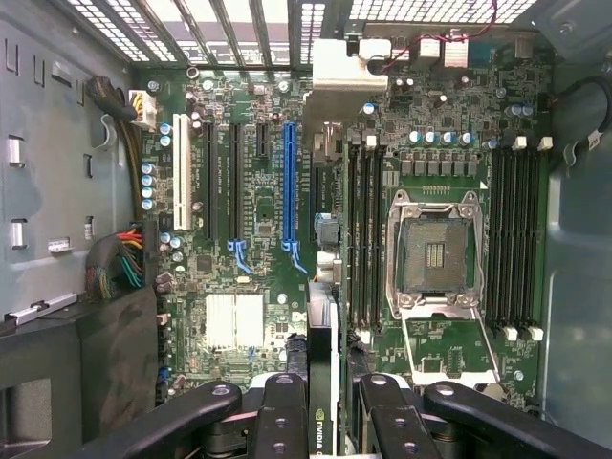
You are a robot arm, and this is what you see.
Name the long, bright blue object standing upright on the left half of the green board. an expansion card slot
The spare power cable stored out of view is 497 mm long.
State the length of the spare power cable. 497 mm
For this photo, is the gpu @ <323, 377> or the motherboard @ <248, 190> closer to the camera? The gpu.
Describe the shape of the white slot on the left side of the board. It is a long, narrow rectangle.
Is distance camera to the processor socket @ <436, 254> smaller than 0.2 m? No.
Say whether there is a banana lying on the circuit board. No, there isn't.
